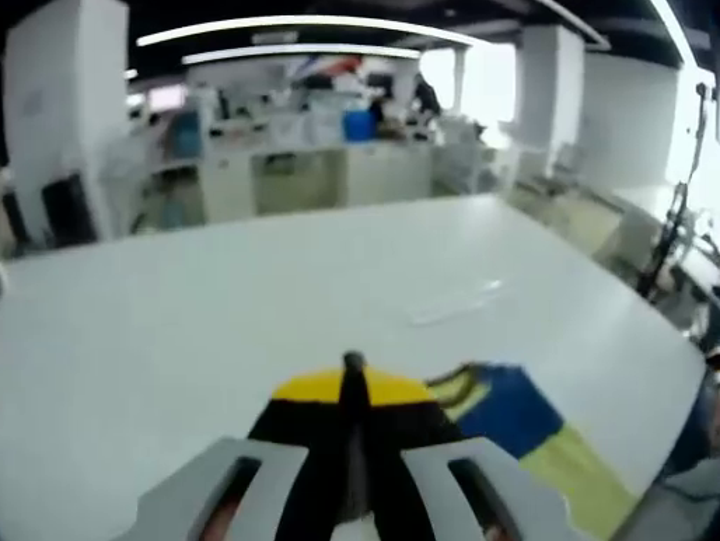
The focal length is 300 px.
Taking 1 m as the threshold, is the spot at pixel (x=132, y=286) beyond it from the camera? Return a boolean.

False

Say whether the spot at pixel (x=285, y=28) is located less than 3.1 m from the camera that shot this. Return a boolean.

False

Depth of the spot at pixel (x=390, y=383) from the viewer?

0.10 m

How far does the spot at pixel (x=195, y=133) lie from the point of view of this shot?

1.75 m

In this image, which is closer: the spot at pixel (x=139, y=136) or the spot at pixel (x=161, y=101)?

The spot at pixel (x=139, y=136)

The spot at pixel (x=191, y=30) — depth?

3.02 m

